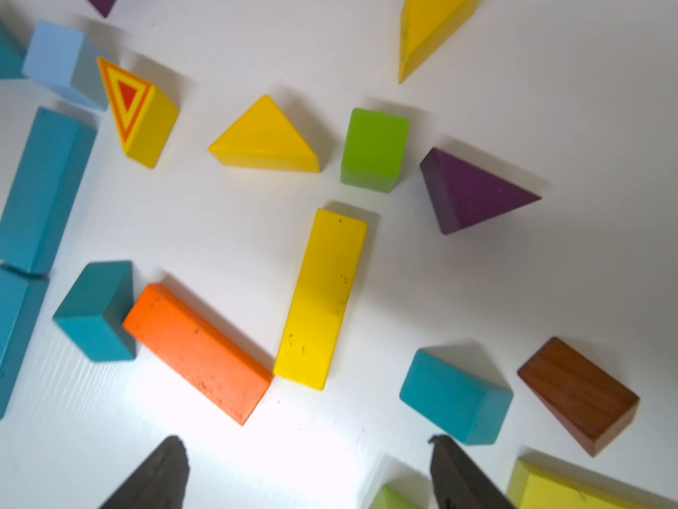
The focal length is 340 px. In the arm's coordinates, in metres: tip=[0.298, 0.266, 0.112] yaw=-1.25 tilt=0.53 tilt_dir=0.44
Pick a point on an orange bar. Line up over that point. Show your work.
Orange bar: at (197, 351)
Where the gripper would land: (316, 374)
Offset right in the image ≈ -0.069 m
Offset up in the image ≈ 0.010 m
Image right, in the arm's axes = (cos(yaw), sin(yaw)) = (cos(-1.25), sin(-1.25)) = (0.315, -0.949)
Image up, in the arm's axes = (-sin(yaw), cos(yaw)) = (0.949, 0.315)
Move = offset right × image right + offset up × image up = -0.069 × (0.315, -0.949) + 0.010 × (0.949, 0.315) = (-0.012, 0.069) m
Goal = tip + move = (0.298, 0.266) + (-0.012, 0.069) = (0.286, 0.335) m
Length of the move = √((-0.012)² + 0.069²) = 0.070 m
Lined up before moving (within 0.02 m)? 0.070 ≥ 0.02, so no
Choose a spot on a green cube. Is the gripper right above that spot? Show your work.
Green cube: at (374, 148)
Where the gripper would land: (316, 374)
Offset right in the image ≈ 0.030 m
Offset up in the image ≈ 0.113 m
Image right, in the arm's axes = (cos(yaw), sin(yaw)) = (cos(-1.25), sin(-1.25)) = (0.315, -0.949)
Image up, in the arm's axes = (-sin(yaw), cos(yaw)) = (0.949, 0.315)
Move = offset right × image right + offset up × image up = 0.030 × (0.315, -0.949) + 0.113 × (0.949, 0.315) = (0.117, 0.007) m
Goal = tip + move = (0.298, 0.266) + (0.117, 0.007) = (0.415, 0.273) m
Length of the move = √(0.117² + 0.007²) = 0.117 m
Lined up (within 0.02 m)? 0.117 ≥ 0.02, so no
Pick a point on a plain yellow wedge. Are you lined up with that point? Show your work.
Plain yellow wedge: at (264, 138)
Where the gripper would land: (316, 374)
Offset right in the image ≈ -0.028 m
Offset up in the image ≈ 0.119 m
Image right, in the arm's axes = (cos(yaw), sin(yaw)) = (cos(-1.25), sin(-1.25)) = (0.315, -0.949)
Image up, in the arm's axes = (-sin(yaw), cos(yaw)) = (0.949, 0.315)
Move = offset right × image right + offset up × image up = -0.028 × (0.315, -0.949) + 0.119 × (0.949, 0.315) = (0.104, 0.064) m
Goal = tip + move = (0.298, 0.266) + (0.104, 0.064) = (0.402, 0.330) m
Length of the move = √(0.104² + 0.064²) = 0.122 m
Lined up (within 0.02 m)? 0.122 ≥ 0.02, so no
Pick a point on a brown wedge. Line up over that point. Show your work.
Brown wedge: at (578, 395)
Where the gripper would land: (316, 374)
Offset right in the image ≈ 0.135 m
Offset up in the image ≈ -0.005 m
Image right, in the arm's axes = (cos(yaw), sin(yaw)) = (cos(-1.25), sin(-1.25)) = (0.315, -0.949)
Image up, in the arm's axes = (-sin(yaw), cos(yaw)) = (0.949, 0.315)
Move = offset right × image right + offset up × image up = 0.135 × (0.315, -0.949) + (-0.005) × (0.949, 0.315) = (0.038, -0.130) m
Goal = tip + move = (0.298, 0.266) + (0.038, -0.130) = (0.336, 0.136) m
Length of the move = √(0.038² + (-0.130)²) = 0.135 m
Lined up before moving (within 0.02 m)? 0.135 ≥ 0.02, so no
